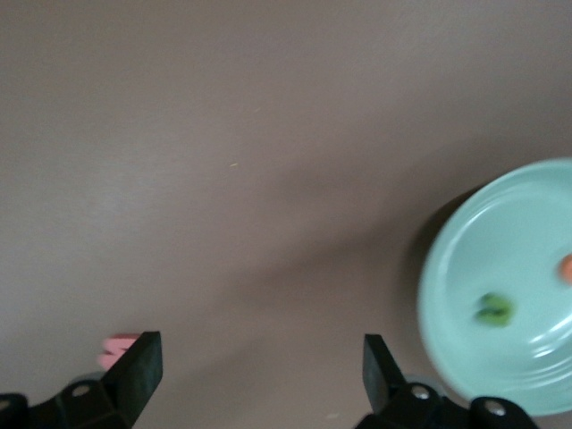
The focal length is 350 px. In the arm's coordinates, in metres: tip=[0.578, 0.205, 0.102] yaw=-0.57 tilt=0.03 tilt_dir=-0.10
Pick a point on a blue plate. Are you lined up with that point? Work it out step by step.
Blue plate: at (495, 297)
Spot straight below the gripper: (269, 278)
Gap right in the image ≈ 0.181 m
Gap up in the image ≈ -0.018 m
Image right, in the arm's axes = (cos(yaw), sin(yaw)) = (cos(-0.57), sin(-0.57)) = (0.842, -0.540)
Image up, in the arm's axes = (-sin(yaw), cos(yaw)) = (0.540, 0.842)
Move = gap right * image right + gap up * image up = 0.181 * (0.842, -0.540) + (-0.018) * (0.540, 0.842) = (0.143, -0.113) m
Target = tip + move = (0.578, 0.205) + (0.143, -0.113) = (0.721, 0.092) m
Length of the move = sqrt(0.143^2 + (-0.113)^2) = 0.182 m
Lined up (within 0.02 m)? 0.182 >= 0.02, so no
